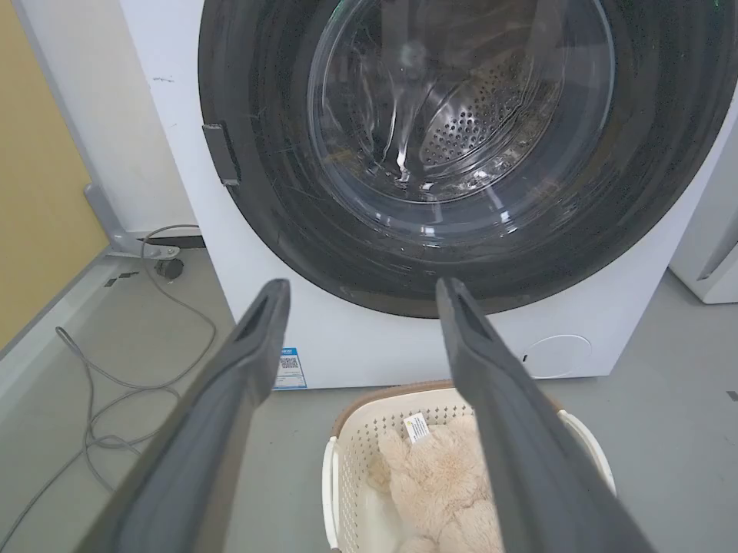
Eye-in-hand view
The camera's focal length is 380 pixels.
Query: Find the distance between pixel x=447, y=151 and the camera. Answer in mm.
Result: It's 448 millimeters away.
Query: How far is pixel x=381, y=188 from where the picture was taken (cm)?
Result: 46.7 centimeters, roughly.
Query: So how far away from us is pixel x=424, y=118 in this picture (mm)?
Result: 423 millimeters.
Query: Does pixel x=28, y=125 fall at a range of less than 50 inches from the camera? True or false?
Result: True
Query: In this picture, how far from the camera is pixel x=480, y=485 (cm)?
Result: Roughly 44.4 centimeters.
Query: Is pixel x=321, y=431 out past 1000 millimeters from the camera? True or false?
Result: False
